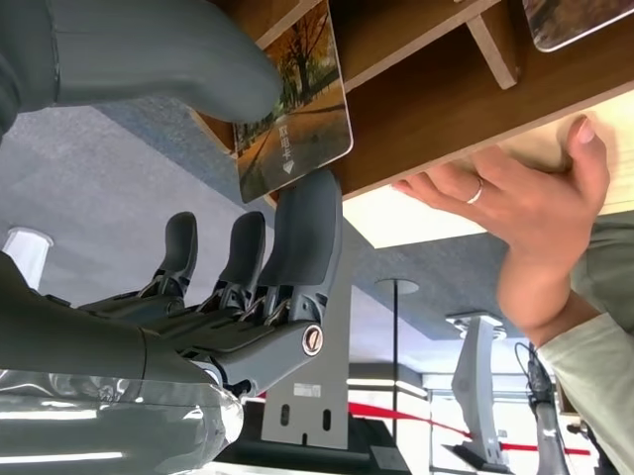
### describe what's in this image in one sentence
A dark grey robot hand holds a card with an autumn tree picture at a wooden rack, while a person's hand with a ring rests on the rack's other side.

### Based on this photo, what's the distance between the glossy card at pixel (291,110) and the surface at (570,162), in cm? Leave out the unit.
30.5

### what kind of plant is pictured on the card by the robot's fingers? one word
tree

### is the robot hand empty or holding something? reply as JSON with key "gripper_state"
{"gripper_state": "holding something"}

